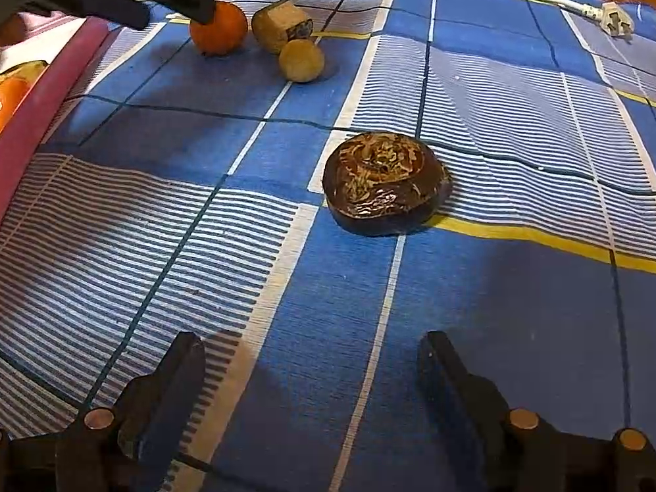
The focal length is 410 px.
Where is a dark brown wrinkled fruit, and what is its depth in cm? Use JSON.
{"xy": [385, 184], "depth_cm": 13.5}
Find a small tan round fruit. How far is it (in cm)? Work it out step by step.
Location: (302, 62)
Edges: (278, 60), (324, 60)
Span in pixels = 324 - 278 = 46 px
Real span ≈ 2.5 cm
Depth = focal length × real span / span in pixels = 410 × 2.5 / 46 = 22.3 cm
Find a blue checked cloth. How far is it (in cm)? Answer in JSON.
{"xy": [634, 249], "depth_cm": 13.3}
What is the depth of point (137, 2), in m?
0.207
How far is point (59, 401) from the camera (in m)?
0.107
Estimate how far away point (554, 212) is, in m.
0.149
